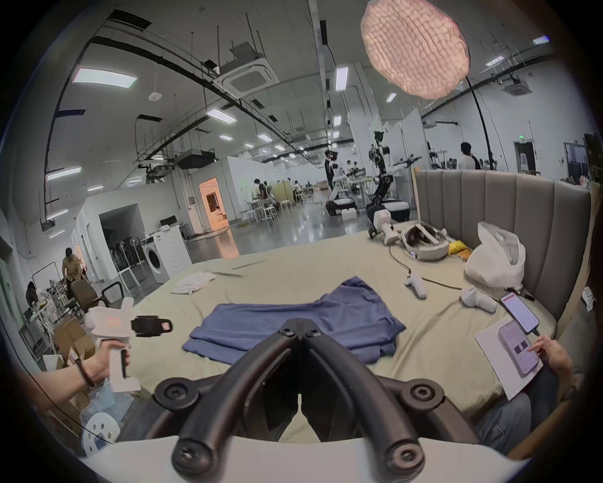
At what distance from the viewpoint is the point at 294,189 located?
7.091m

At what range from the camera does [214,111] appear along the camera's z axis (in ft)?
11.001

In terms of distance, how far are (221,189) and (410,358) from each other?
26.273ft

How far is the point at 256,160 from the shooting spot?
7.261 meters

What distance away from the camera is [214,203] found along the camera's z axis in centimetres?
717.7

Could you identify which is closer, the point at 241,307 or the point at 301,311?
the point at 301,311

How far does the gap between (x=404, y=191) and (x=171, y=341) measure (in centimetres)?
446.4

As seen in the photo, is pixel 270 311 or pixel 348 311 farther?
pixel 270 311

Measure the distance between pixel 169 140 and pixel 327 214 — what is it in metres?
5.698

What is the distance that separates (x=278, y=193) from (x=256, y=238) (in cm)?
361.2

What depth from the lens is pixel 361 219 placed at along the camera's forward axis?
3352 mm

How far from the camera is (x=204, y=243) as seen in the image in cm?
509.9

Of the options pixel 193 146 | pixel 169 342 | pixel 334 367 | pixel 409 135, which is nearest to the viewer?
pixel 334 367

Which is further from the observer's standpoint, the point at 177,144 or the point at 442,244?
the point at 177,144

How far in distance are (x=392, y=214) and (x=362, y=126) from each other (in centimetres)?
438.4

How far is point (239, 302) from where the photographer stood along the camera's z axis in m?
0.702

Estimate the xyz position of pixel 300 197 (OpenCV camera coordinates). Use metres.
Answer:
(-0.066, -1.823, 7.129)

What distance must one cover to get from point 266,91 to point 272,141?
7.367 ft

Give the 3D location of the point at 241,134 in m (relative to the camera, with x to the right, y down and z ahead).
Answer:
(-2.637, -4.698, 6.608)

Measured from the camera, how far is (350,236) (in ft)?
3.902

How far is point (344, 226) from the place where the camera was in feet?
10.432

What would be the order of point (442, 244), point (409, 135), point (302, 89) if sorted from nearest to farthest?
1. point (442, 244)
2. point (409, 135)
3. point (302, 89)

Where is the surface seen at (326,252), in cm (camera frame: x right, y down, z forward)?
(14.3, 6.2, 101.1)
